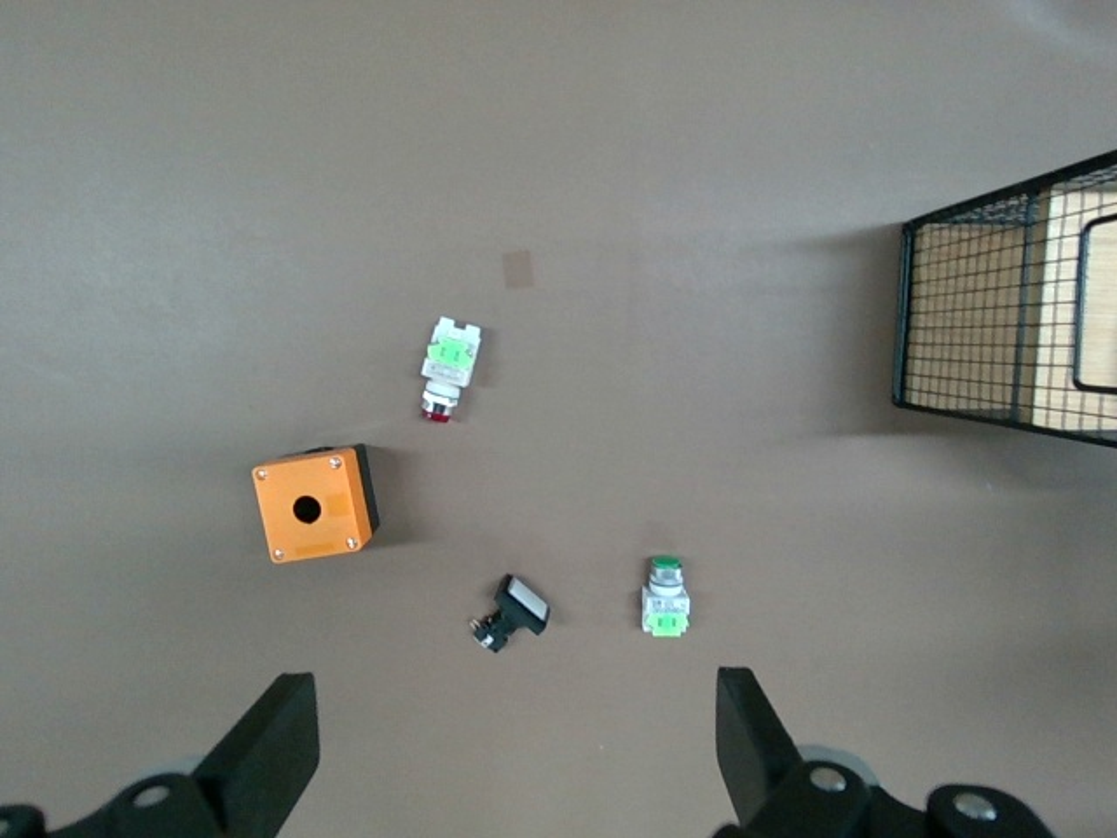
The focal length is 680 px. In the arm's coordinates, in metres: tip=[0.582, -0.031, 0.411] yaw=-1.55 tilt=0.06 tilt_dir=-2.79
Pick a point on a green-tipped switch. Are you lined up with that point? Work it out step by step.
Green-tipped switch: pixel (664, 599)
Going straight down, the gripper lands at: (542, 429)
Offset right in the picture ~ 0.100 m
Offset up in the picture ~ -0.145 m
Picture right, in the arm's axes = (cos(yaw), sin(yaw)) = (cos(-1.55), sin(-1.55)) = (0.021, -1.000)
Picture up, in the arm's axes = (-sin(yaw), cos(yaw)) = (1.000, 0.021)
Move = offset right * picture right + offset up * picture up = 0.100 * (0.021, -1.000) + (-0.145) * (1.000, 0.021) = (-0.143, -0.103) m
Goal = tip + move = (0.582, -0.031) + (-0.143, -0.103) = (0.439, -0.134) m
Length of the move = sqrt((-0.143)**2 + (-0.103)**2) = 0.176 m
Lined up (within 0.02 m)? 0.176 >= 0.02, so no
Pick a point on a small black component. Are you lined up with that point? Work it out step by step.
Small black component: pixel (510, 611)
Going straight down, the gripper lands at: (542, 429)
Offset right in the picture ~ -0.030 m
Offset up in the picture ~ -0.149 m
Picture right, in the arm's axes = (cos(yaw), sin(yaw)) = (cos(-1.55), sin(-1.55)) = (0.021, -1.000)
Picture up, in the arm's axes = (-sin(yaw), cos(yaw)) = (1.000, 0.021)
Move = offset right * picture right + offset up * picture up = -0.030 * (0.021, -1.000) + (-0.149) * (1.000, 0.021) = (-0.150, 0.027) m
Goal = tip + move = (0.582, -0.031) + (-0.150, 0.027) = (0.432, -0.004) m
Length of the move = sqrt((-0.150)**2 + 0.027**2) = 0.152 m
Lined up (within 0.02 m)? 0.152 >= 0.02, so no
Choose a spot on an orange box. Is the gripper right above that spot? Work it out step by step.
Orange box: pixel (316, 503)
Going straight down, the gripper lands at: (542, 429)
Offset right in the picture ~ -0.178 m
Offset up in the picture ~ -0.046 m
Picture right, in the arm's axes = (cos(yaw), sin(yaw)) = (cos(-1.55), sin(-1.55)) = (0.021, -1.000)
Picture up, in the arm's axes = (-sin(yaw), cos(yaw)) = (1.000, 0.021)
Move = offset right * picture right + offset up * picture up = -0.178 * (0.021, -1.000) + (-0.046) * (1.000, 0.021) = (-0.050, 0.177) m
Goal = tip + move = (0.582, -0.031) + (-0.050, 0.177) = (0.532, 0.146) m
Length of the move = sqrt((-0.050)**2 + 0.177**2) = 0.184 m
Lined up (within 0.02 m)? 0.184 >= 0.02, so no
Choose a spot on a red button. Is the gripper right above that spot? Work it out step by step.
Red button: pixel (451, 365)
Going straight down, the gripper lands at: (542, 429)
Offset right in the picture ~ -0.072 m
Offset up in the picture ~ 0.058 m
Picture right, in the arm's axes = (cos(yaw), sin(yaw)) = (cos(-1.55), sin(-1.55)) = (0.021, -1.000)
Picture up, in the arm's axes = (-sin(yaw), cos(yaw)) = (1.000, 0.021)
Move = offset right * picture right + offset up * picture up = -0.072 * (0.021, -1.000) + 0.058 * (1.000, 0.021) = (0.056, 0.073) m
Goal = tip + move = (0.582, -0.031) + (0.056, 0.073) = (0.638, 0.042) m
Length of the move = sqrt(0.056**2 + 0.073**2) = 0.092 m
Lined up (within 0.02 m)? 0.092 >= 0.02, so no
